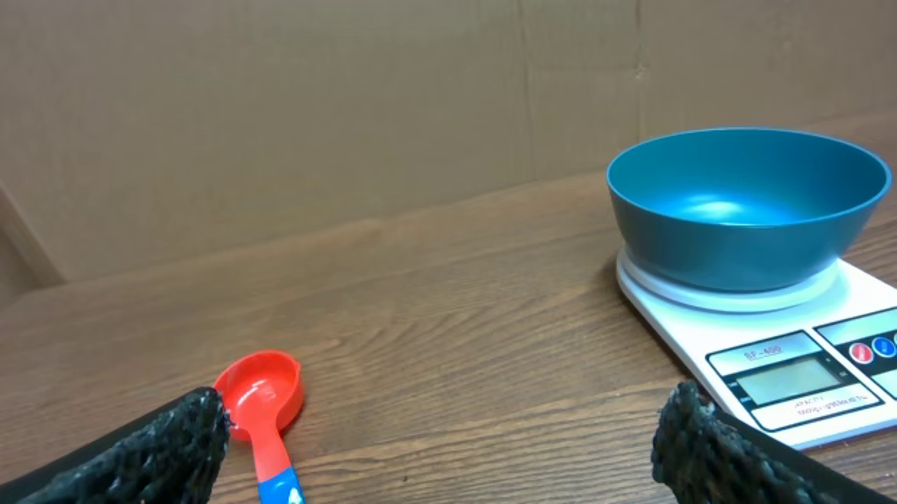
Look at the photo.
Would moving the gripper 10 centimetres in its pointing direction leave it still before the white scale @ [799, 371]? Yes or no?
Answer:
yes
Please estimate how far the empty blue bowl @ [746, 207] lies ahead of the gripper tips along its pointing axis. Tell me briefly.
Answer:
About 28.2 centimetres.
Does the white scale @ [799, 371] sit on the left-hand side of the gripper in this picture? Yes or no?
Answer:
no
